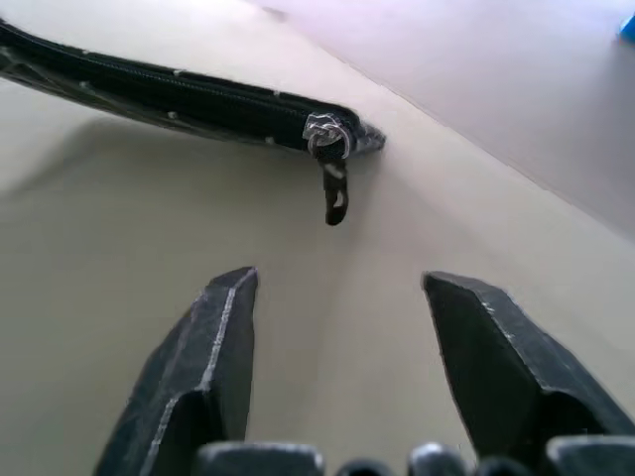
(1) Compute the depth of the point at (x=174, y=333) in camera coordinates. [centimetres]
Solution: roughly 6.6 centimetres
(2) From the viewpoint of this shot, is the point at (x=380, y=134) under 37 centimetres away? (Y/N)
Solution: Y
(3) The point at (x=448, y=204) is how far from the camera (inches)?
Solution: roughly 7.0 inches
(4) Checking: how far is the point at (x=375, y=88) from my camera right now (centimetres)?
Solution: roughly 23.9 centimetres
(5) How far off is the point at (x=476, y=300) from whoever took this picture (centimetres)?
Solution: roughly 7.4 centimetres
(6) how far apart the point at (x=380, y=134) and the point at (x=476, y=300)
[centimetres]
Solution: roughly 14.6 centimetres
